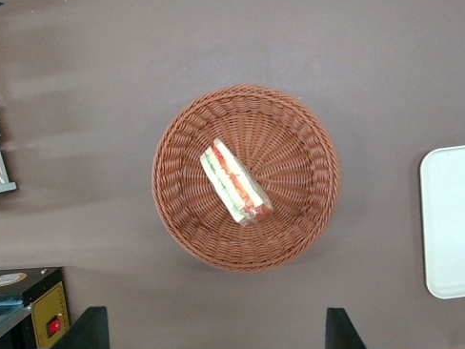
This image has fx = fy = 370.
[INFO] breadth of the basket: 0.289 m
